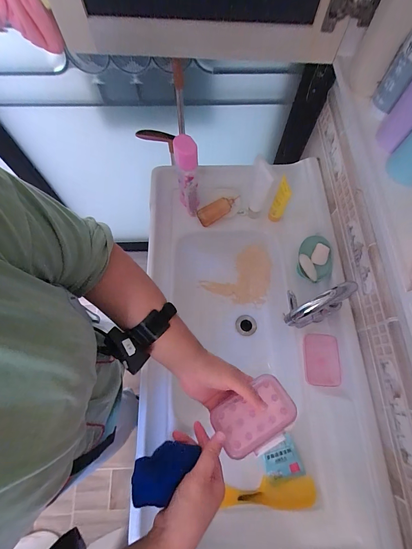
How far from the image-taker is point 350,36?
1.452 feet

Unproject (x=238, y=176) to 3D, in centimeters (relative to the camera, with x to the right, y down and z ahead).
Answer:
(9.1, -27.4, 76.0)

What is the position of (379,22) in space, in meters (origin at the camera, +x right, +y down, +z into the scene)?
(0.225, -0.328, 0.354)

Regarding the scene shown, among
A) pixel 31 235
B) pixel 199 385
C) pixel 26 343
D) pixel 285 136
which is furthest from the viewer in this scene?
pixel 285 136

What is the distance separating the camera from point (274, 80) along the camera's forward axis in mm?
659

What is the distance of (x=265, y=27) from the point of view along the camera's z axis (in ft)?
1.461

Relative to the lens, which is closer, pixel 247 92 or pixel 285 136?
pixel 247 92

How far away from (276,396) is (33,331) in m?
0.327

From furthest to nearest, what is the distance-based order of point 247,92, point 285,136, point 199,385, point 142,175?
point 142,175 → point 285,136 → point 247,92 → point 199,385

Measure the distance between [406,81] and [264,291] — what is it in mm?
553

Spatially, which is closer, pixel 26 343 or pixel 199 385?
pixel 26 343

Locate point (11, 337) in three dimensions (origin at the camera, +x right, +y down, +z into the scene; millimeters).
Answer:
(-165, 53, 230)

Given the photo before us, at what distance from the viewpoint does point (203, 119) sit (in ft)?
2.541

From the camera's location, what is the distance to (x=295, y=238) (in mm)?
758

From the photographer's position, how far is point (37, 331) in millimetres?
252

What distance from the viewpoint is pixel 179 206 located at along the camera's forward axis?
2.511 ft

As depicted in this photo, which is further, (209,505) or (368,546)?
(368,546)

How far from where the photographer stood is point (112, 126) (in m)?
0.801

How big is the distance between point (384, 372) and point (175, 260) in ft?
1.796

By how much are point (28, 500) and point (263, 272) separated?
683mm

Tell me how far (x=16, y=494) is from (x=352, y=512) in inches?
23.20

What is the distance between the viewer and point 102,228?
1.280 feet

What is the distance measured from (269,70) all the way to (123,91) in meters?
0.376
